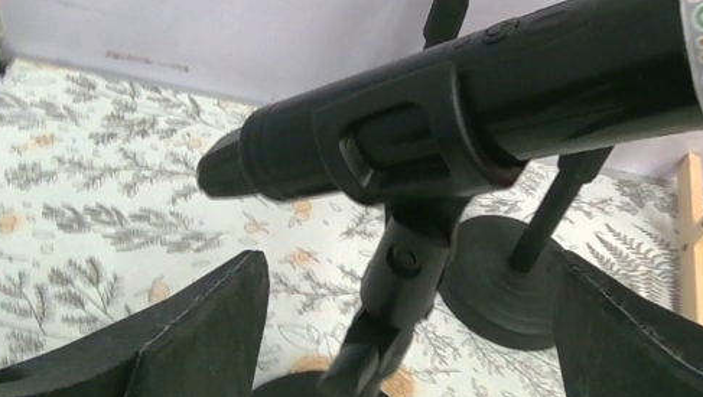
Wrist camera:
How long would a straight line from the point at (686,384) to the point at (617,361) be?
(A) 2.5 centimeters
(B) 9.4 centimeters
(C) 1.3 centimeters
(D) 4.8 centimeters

A

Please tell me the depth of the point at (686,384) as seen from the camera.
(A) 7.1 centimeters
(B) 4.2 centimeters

A

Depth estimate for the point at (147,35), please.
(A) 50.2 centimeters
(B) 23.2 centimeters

A

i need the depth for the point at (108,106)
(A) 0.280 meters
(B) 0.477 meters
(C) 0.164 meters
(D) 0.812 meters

B

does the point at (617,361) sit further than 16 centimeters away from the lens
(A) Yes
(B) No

B

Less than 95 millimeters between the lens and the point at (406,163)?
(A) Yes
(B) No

B

